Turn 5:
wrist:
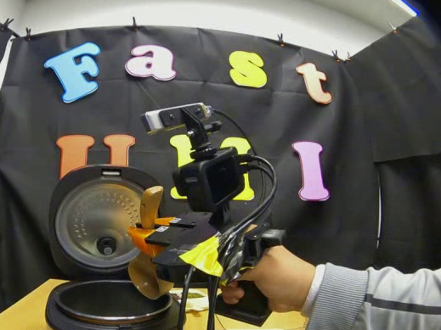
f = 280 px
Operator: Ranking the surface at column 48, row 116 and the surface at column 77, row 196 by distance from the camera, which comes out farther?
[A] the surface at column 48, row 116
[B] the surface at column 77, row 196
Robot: A
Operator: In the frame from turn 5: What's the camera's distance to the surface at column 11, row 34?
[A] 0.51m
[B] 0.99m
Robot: B
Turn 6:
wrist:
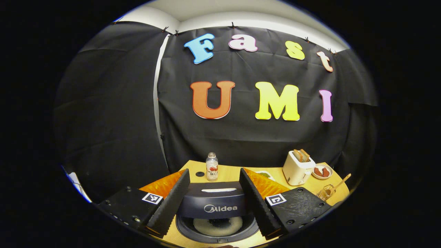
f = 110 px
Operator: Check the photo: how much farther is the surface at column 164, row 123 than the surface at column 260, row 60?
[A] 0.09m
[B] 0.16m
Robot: B
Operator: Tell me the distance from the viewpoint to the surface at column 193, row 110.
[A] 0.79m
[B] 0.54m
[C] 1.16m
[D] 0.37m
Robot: A
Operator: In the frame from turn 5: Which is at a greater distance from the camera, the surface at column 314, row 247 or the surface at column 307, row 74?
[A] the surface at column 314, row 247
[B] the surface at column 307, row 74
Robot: B
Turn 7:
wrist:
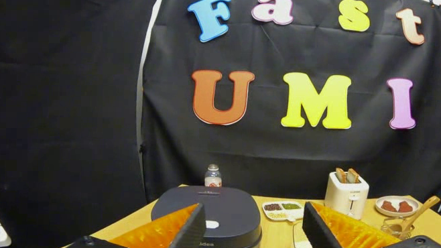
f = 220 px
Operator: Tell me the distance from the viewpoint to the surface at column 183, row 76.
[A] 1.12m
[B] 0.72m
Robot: A
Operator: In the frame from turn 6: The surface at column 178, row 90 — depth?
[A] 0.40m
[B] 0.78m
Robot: B
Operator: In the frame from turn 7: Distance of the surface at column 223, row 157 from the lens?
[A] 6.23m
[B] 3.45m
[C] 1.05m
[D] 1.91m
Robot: C
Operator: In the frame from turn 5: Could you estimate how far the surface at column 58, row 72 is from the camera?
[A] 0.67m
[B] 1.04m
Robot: B
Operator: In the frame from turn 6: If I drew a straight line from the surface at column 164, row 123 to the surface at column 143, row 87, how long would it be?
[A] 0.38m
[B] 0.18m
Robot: A
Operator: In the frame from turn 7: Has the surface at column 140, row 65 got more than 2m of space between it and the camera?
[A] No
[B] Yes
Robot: A
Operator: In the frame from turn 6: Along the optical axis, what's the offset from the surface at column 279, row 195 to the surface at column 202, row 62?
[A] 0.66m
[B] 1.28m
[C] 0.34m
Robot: A
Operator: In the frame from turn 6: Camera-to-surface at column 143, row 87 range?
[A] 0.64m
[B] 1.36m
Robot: A
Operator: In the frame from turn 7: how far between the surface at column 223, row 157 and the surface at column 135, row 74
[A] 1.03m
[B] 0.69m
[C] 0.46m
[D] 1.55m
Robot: B
